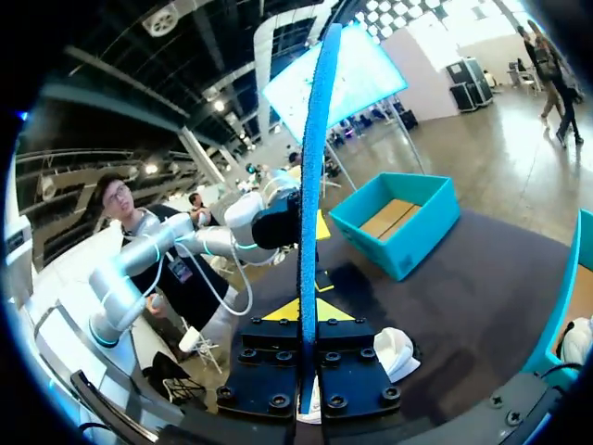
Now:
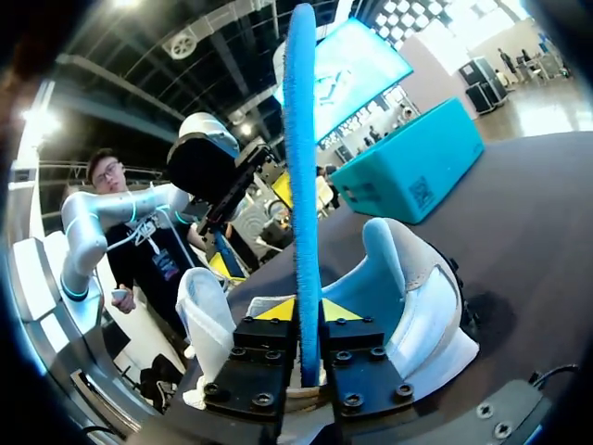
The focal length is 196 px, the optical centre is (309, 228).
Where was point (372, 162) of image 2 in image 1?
[377, 245]
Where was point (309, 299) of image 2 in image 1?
moved
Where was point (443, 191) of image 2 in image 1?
[419, 259]
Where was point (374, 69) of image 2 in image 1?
[369, 79]
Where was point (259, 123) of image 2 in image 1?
[233, 100]
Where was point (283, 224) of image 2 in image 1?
hidden
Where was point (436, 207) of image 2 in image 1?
[412, 269]
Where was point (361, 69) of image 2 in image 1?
[356, 75]
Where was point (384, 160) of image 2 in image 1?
[386, 250]
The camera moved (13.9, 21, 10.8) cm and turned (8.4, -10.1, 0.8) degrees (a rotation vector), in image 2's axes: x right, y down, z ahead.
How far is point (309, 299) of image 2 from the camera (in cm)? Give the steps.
Same point in image 1: it moved, so can't triangulate
Depth ~ 7.5 cm
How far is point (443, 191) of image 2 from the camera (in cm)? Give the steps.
Same point in image 1: (419, 259)
Lens distortion: too large to triangulate
Depth ~ 28.8 cm
